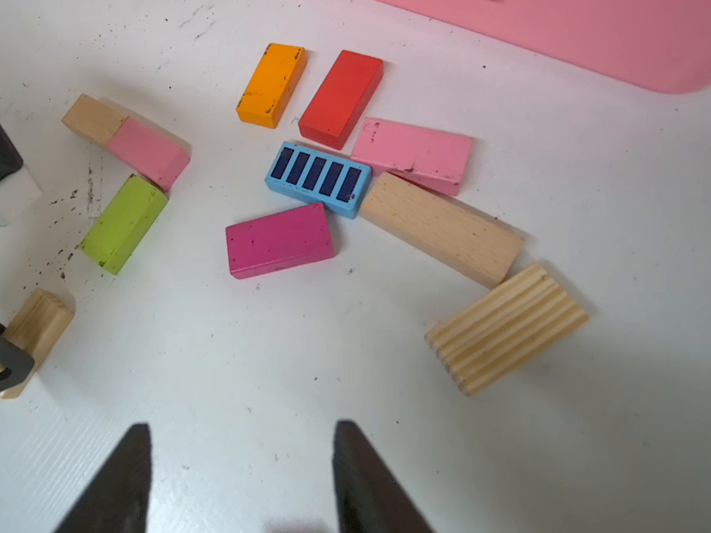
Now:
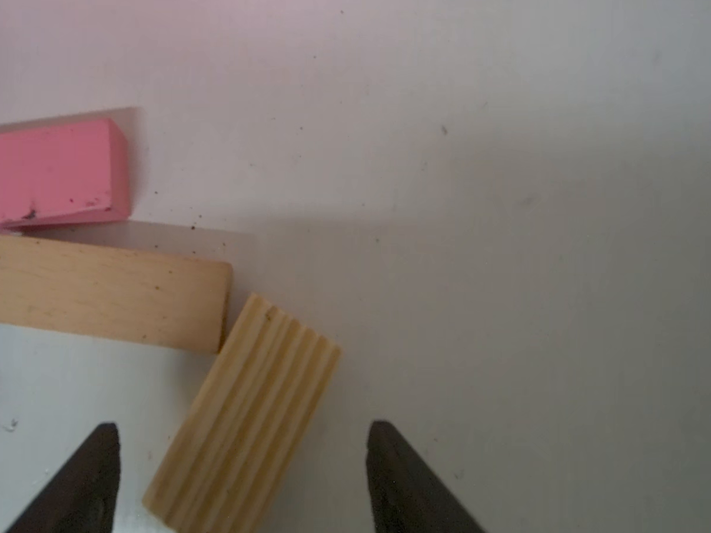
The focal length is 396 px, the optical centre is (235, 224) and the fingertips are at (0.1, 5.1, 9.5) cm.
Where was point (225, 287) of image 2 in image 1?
[516, 252]
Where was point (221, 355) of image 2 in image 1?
[502, 285]
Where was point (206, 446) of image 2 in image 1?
[476, 325]
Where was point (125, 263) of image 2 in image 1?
[458, 214]
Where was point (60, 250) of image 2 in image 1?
[421, 193]
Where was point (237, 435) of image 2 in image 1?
[499, 328]
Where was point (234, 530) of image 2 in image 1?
[482, 370]
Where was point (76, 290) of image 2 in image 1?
[424, 216]
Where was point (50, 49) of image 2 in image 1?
[436, 91]
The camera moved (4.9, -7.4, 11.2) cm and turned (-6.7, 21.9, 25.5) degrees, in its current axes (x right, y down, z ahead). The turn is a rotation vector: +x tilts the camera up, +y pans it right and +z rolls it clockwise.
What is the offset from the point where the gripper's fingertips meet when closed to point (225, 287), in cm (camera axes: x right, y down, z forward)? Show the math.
In image 1: (516, 252)
Lens distortion: small
With the camera's turn undone = (516, 252) rotated by (6.7, -21.9, -25.5) degrees = (314, 131)
Disparity in y = 131 - 287 = -156 px
Pixels from centre = 131 - 224 = -93 px
Depth = (focal length * move down - pixels from centre * move ahead) / disparity = (396 * (-7.4) - (-93) * 11.2) / (-156) = (-2930.4 - (-1041.6)) / (-156) = -1888.8 / (-156) = 12.1 cm
Right of the camera = (x - centre x) * depth / focal length = (225 - 235) * 12.1 / 396 = -0.3 cm
Down from the camera = (y - centre y) * depth / focal length = (287 - 224) * 12.1 / 396 = 1.9 cm
From the fingertips = (right, down, depth) - fingertips = (-0.3, 1.9, 12.1) - (0.1, 5.1, 9.5) = (-0.4, -3.2, 2.6) cm
Would closing now pinch that exact spot? no
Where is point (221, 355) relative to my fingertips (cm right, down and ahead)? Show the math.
In image 1: (502, 285)
Lens distortion: small
With the camera's turn undone = (502, 285) rotated by (6.7, -21.9, -25.5) degrees = (315, 161)
Disparity in y = 161 - 355 = -194 px
Pixels from centre = 161 - 224 = -63 px
Depth = (focal length * move down - pixels from centre * move ahead) / disparity = (396 * (-7.4) - (-63) * 11.2) / (-194) = (-2930.4 - (-705.6)) / (-194) = -2224.8 / (-194) = 11.5 cm
Right of the camera ~ -0.4 cm
Down from the camera ~ 3.5 cm
From the fingertips = (right, down, depth) - fingertips = (-0.4, 3.5, 11.5) - (0.1, 5.1, 9.5) = (-0.5, -1.6, 2.0) cm
Would closing now pinch that exact spot? no
